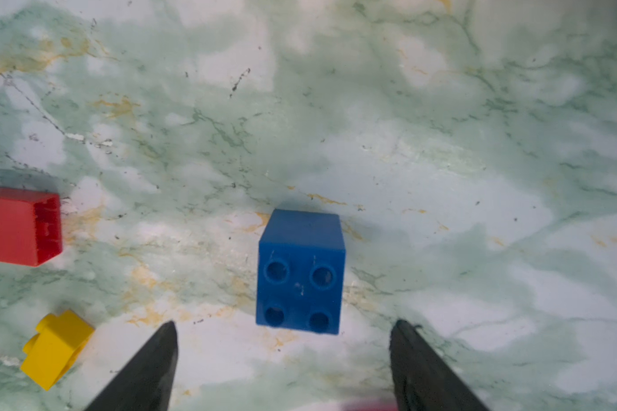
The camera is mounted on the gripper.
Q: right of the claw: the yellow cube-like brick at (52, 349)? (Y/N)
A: N.
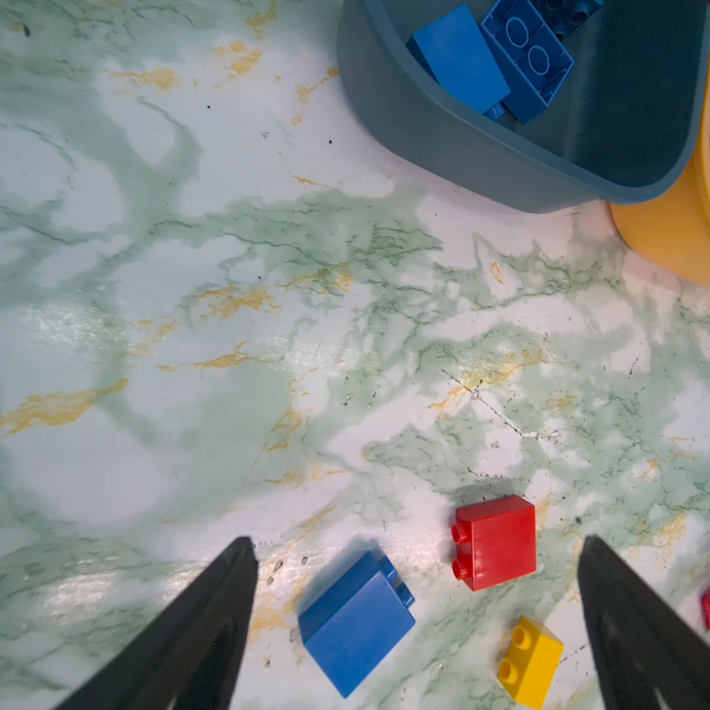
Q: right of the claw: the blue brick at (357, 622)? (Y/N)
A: N.
